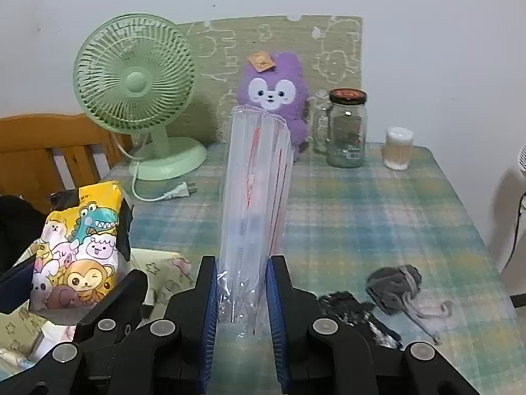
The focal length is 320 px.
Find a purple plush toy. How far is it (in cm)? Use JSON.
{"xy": [276, 90], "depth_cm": 58.4}
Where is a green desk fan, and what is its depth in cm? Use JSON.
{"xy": [133, 73], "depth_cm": 46.6}
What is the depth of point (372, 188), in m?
0.520
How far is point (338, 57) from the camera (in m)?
0.597
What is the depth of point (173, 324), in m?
0.079
